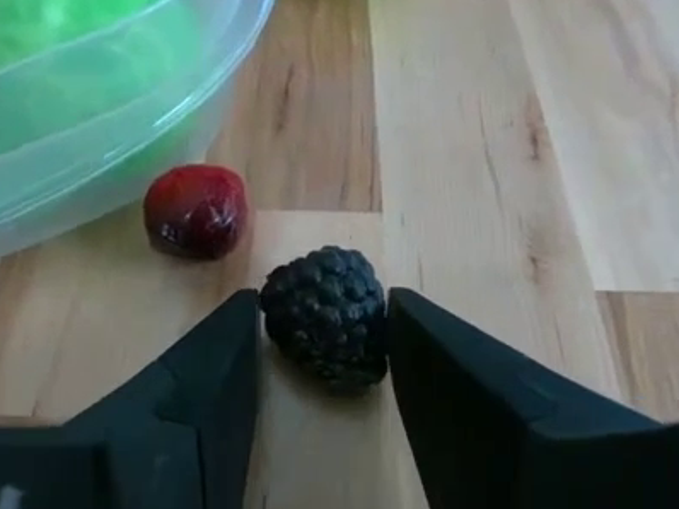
How far off is the table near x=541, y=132 from whoever took this picture?
[1] 22.2 centimetres
[2] 14.1 centimetres
[2] 14.1 centimetres
What's the camera depth reading for the dark red fruit?
[1] 11.4 centimetres
[2] 23.7 centimetres
[1] 11.4 centimetres
Please work out how wide the dark red fruit is.
2.2 centimetres
Could you work out the distance between the dark red fruit near x=195, y=212 and the table?
[1] 9.1 centimetres
[2] 4.2 centimetres
[1] 9.1 centimetres
